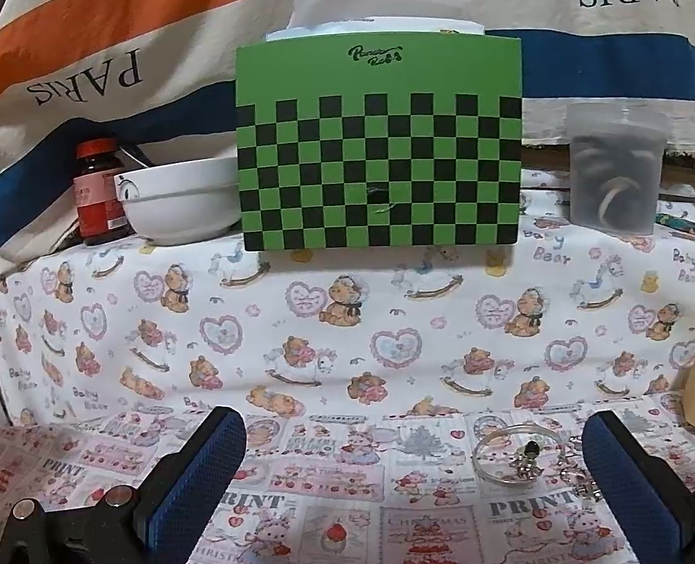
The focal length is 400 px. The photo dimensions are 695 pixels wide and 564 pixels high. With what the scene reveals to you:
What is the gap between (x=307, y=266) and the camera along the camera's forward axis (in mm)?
269

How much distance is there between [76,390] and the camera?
1.054 ft

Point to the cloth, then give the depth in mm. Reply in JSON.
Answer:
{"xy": [348, 512], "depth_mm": 202}

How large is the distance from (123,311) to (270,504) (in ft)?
0.65

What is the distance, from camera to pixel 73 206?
0.34 meters

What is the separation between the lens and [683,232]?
272 mm

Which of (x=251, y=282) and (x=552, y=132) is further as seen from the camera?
(x=552, y=132)

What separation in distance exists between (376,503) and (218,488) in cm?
14.9

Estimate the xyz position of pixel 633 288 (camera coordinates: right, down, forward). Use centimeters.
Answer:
(21.6, 0.4, 24.7)

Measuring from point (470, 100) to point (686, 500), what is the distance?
0.712 feet

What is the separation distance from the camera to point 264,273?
0.27 meters

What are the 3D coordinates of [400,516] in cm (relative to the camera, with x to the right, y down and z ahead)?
(2.6, 13.2, 19.6)

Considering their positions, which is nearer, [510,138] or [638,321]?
[510,138]

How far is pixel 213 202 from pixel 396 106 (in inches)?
5.64

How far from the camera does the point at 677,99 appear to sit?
241 millimetres

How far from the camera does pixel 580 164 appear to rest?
0.27m

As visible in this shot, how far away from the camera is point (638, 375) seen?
0.879 ft
